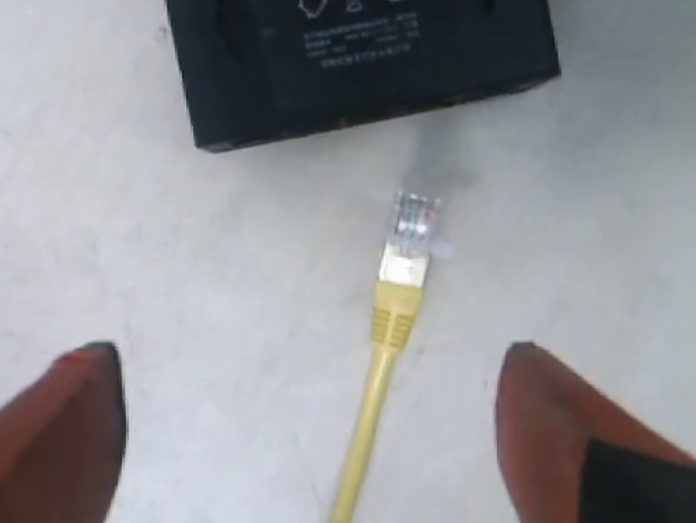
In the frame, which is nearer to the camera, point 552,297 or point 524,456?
point 524,456

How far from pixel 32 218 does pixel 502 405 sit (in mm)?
124

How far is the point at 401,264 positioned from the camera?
179mm

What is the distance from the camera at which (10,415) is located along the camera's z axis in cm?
8.9

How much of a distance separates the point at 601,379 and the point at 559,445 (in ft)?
0.309

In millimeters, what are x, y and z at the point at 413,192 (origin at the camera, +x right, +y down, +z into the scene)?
(17, -18, 177)

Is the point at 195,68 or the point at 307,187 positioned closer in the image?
the point at 195,68

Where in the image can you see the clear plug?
(415, 223)

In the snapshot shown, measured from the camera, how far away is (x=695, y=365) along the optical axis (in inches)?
7.32

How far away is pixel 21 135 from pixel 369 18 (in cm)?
9.4

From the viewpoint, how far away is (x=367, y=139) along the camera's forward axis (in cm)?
17.5

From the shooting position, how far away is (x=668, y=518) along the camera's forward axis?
7.4cm

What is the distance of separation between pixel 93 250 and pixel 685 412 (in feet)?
0.517

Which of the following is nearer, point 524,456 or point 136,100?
point 524,456

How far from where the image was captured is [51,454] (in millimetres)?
89

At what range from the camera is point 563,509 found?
0.099 metres

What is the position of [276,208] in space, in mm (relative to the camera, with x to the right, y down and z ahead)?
(-18, -14, 176)

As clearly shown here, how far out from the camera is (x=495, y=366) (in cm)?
18.4
